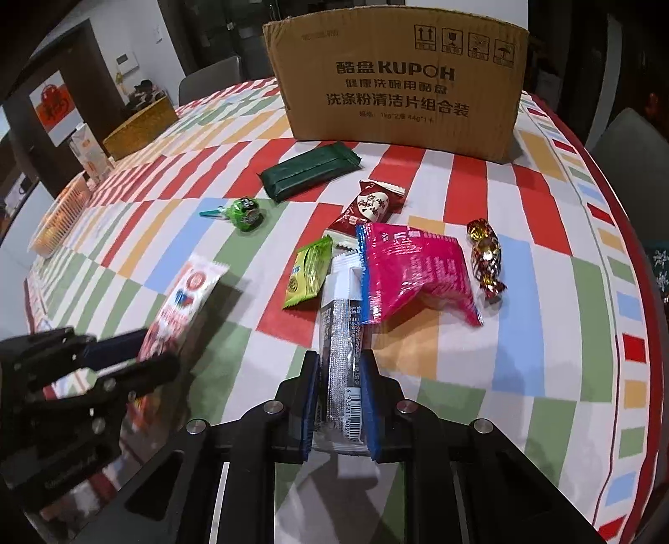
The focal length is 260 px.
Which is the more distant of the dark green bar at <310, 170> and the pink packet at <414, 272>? I think the dark green bar.
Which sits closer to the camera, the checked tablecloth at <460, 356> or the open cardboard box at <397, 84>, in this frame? Closer: the checked tablecloth
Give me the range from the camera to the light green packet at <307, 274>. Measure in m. Somewhere near 0.141 metres.
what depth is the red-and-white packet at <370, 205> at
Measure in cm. I'd estimate 16.1 centimetres.
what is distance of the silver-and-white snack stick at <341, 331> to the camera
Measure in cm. I'd say 11.9 centimetres.
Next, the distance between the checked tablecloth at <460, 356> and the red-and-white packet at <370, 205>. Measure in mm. The distance is about 107 millimetres.
